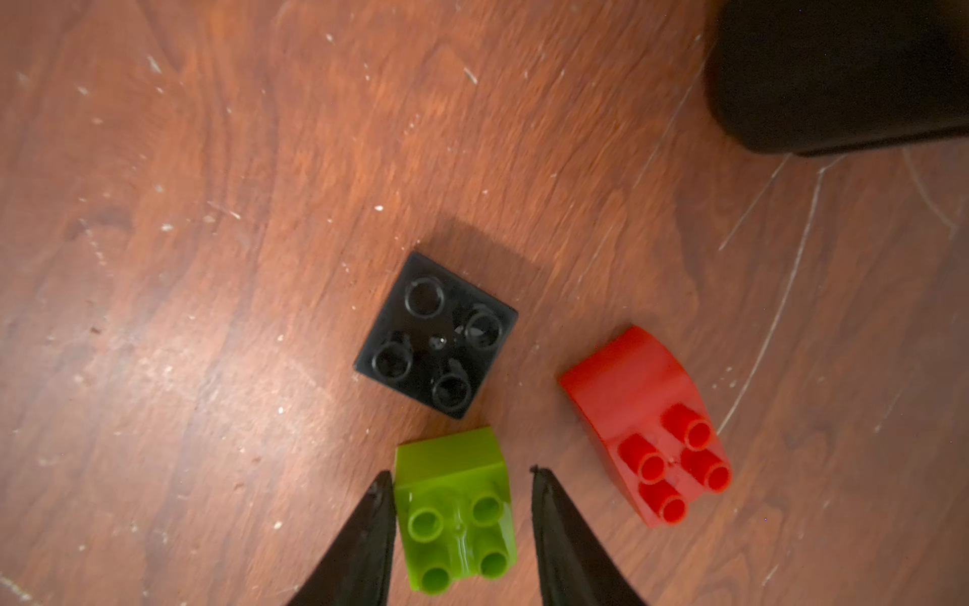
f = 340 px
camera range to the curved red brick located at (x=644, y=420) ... 10 centimetres
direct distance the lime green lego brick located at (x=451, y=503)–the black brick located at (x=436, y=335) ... 4 centimetres
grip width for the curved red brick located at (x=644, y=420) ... 3 centimetres
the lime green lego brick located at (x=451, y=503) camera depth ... 9 centimetres
